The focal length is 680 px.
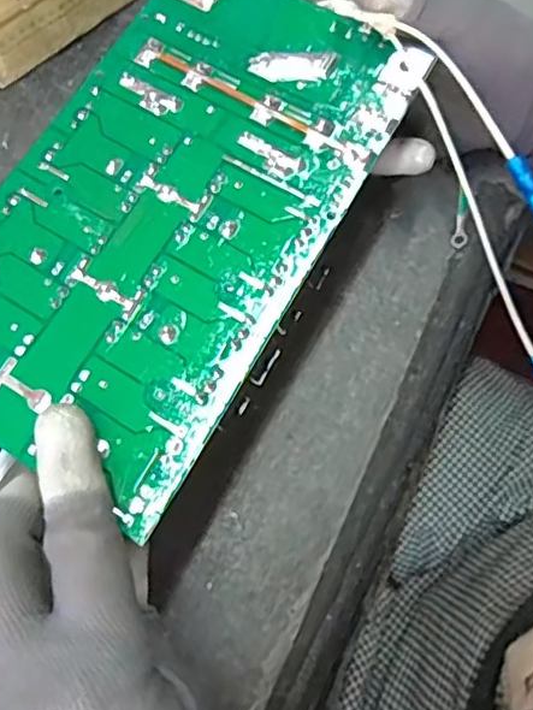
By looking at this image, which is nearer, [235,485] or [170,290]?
[170,290]

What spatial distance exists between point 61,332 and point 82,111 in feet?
0.321

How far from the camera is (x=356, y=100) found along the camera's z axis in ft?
0.905

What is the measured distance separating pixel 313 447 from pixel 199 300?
4.22 inches

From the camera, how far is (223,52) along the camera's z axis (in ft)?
0.926

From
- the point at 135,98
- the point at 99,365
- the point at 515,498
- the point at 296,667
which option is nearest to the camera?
the point at 99,365

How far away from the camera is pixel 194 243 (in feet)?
0.845

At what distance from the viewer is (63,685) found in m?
0.199

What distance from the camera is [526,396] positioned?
20.32 inches

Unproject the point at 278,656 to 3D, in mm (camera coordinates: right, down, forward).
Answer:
(3, 122, 304)

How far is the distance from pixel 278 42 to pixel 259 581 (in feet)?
0.765

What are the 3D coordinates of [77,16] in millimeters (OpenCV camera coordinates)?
(-110, -198, 370)

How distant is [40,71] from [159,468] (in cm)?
27.1

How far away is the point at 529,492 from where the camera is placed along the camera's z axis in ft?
1.544

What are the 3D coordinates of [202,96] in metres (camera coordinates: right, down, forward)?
(-0.027, -0.109, 0.276)

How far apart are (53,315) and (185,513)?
0.117 metres

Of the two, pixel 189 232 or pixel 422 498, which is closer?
pixel 189 232

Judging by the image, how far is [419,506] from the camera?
1.588 ft

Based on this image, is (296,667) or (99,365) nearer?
(99,365)

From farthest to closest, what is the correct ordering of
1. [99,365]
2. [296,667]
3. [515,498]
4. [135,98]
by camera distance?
[515,498] > [296,667] > [135,98] > [99,365]

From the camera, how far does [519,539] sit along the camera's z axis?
17.45 inches

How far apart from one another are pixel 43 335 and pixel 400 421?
171 mm

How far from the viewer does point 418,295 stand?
13.59 inches
